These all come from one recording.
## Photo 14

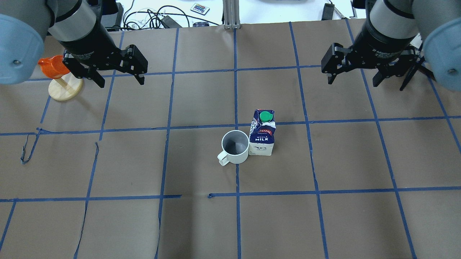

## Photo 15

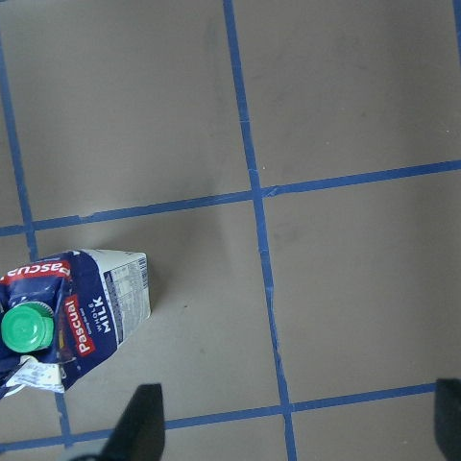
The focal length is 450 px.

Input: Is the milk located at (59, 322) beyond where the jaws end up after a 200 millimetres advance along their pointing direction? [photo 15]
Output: no
